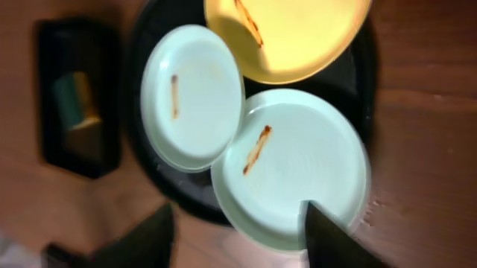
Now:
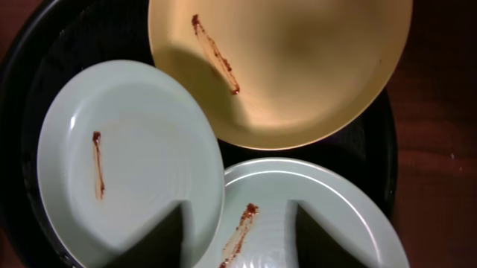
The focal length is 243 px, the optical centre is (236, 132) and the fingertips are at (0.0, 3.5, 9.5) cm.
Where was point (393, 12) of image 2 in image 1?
out of view
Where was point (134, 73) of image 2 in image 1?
[196, 34]
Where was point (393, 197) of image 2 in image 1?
[372, 124]
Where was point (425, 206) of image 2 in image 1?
[407, 136]
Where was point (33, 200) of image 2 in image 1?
[138, 121]
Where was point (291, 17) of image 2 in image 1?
out of view
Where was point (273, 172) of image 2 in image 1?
[283, 102]
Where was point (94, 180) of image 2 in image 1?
[171, 107]
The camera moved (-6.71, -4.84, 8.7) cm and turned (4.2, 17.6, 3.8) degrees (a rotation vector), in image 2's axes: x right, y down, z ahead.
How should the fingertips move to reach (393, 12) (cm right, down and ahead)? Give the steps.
Same point in image 1: out of view, so can't triangulate
Depth by eye ≈ 15.5 cm
Right of the camera ≈ 10.2 cm
Down from the camera ≈ -7.8 cm
From the fingertips = (right, down, depth) - fingertips = (10.2, -7.8, 15.5) - (0.0, 3.5, 9.5) = (10.2, -11.3, 6.0) cm
Is that point where the fingertips would close? no
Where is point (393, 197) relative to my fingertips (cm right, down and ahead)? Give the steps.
Same point in image 1: (372, 124)
Lens distortion: small
With the camera's turn undone = (372, 124) rotated by (-4.2, -17.6, -3.8) degrees = (286, 136)
Shift in x = 286 - 393 = -107 px
Pixels from centre = 286 - 236 = 50 px
Depth = (focal length × move right - pixels from centre × move ahead) / shift = (243 × (-6.71) - 50 × 8.7) / (-107) = (-1630.53 - 435) / (-107) = -2065.53 / (-107) = 19.3 cm
Right of the camera ≈ 12.7 cm
Down from the camera ≈ 5.2 cm
From the fingertips = (right, down, depth) - fingertips = (12.7, 5.2, 19.3) - (0.0, 3.5, 9.5) = (12.7, 1.7, 9.8) cm
Is that point where the fingertips would close? no
